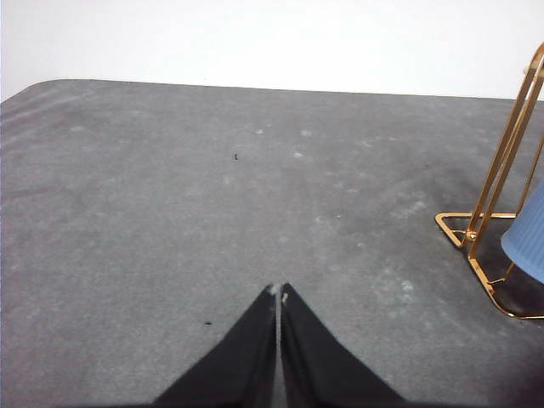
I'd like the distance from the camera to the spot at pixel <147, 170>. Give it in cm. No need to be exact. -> Roughly 43 cm.
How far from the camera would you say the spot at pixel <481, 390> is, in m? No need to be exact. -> Roughly 0.23 m.
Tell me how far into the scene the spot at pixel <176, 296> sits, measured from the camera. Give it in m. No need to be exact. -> Roughly 0.28 m.
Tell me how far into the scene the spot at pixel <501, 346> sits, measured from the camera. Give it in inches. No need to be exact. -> Roughly 10 in.
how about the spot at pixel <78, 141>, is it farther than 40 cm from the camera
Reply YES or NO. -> YES.
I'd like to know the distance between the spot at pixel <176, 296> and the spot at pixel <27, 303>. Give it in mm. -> Roughly 99 mm.
